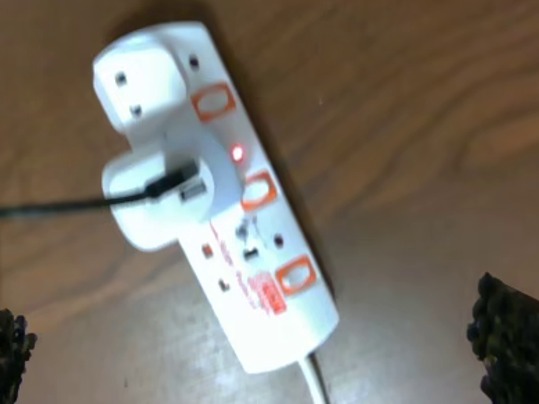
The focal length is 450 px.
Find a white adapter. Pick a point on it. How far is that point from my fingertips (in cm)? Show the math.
Where the fingertips would meet: pixel (229, 334), depth ~ 9.5 cm
White adapter: pixel (161, 74), depth ~ 24.3 cm
Forward = object depth - fingertip depth = 24.3 - 9.5 = 14.8 cm
Right of the fingertips ~ -3.7 cm
Down from the fingertips ~ -8.6 cm
Distance = sqrt(forward**2 + right**2 + down**2) = sqrt(14.8**2 + (-3.7)**2 + (-8.6)**2) = 17.5 cm
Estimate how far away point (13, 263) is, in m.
0.305
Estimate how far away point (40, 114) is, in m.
0.285
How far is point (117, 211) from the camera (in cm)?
23.1
